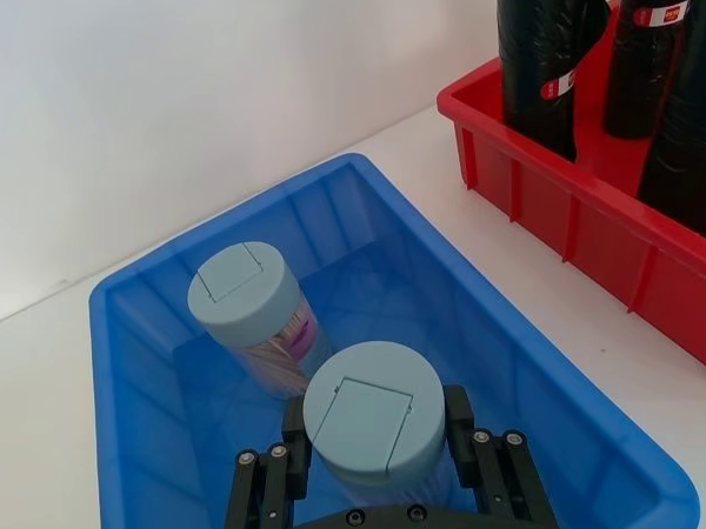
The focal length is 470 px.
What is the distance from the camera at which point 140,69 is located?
1.010 feet

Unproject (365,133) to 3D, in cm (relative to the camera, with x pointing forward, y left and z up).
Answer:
(41.4, -1.1, 11.7)

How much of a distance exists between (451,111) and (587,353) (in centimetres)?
16.2

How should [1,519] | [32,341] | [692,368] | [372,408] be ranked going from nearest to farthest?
[372,408] → [692,368] → [1,519] → [32,341]

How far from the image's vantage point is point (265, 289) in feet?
0.653

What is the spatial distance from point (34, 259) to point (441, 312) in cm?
31.1

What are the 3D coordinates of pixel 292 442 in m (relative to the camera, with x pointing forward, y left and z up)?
(0.172, 0.022, -0.066)

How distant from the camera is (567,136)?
0.858 feet

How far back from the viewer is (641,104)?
299 millimetres

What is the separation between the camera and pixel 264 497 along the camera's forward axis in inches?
5.92

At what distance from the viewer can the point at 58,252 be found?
0.358 meters

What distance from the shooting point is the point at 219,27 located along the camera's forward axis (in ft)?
1.027

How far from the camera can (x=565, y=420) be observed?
0.542 ft

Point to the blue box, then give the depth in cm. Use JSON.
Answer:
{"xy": [133, 336], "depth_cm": 25.2}

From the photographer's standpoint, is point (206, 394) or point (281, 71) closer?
point (206, 394)

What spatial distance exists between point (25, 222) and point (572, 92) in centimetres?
37.1

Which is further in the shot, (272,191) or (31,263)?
(31,263)

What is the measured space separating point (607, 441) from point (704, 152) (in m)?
0.131
